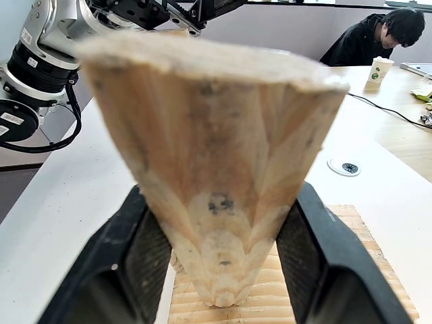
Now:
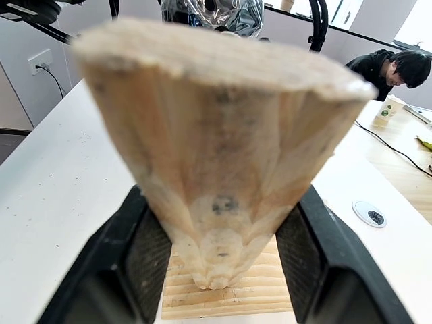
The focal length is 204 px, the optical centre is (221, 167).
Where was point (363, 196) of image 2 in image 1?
[343, 153]
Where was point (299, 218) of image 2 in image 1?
on the gripper
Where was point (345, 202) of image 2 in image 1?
[324, 161]
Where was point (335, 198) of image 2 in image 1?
hidden
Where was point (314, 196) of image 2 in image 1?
on the gripper
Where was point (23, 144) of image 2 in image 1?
[51, 161]
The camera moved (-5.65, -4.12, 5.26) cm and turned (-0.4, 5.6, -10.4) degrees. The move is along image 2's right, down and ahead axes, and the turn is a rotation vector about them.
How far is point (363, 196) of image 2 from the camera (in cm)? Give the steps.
In image 1: (343, 153)
Lens distortion: small
With the camera's turn undone = (343, 153) rotated by (0.4, -5.6, 10.4) degrees = (318, 172)
Shift in x = 318 - 363 = -45 px
Pixels from centre = 318 - 221 = 97 px
Depth = (focal length * move right - pixels from centre * move ahead) / shift = (204 * (-5.65) - 97 * 5.26) / (-45) = (-1152.6 - 510.22) / (-45) = -1662.82 / (-45) = 37.0 cm
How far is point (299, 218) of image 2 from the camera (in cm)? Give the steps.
In image 1: it moves with the camera, so can't triangulate
Depth by eye: about 6.1 cm
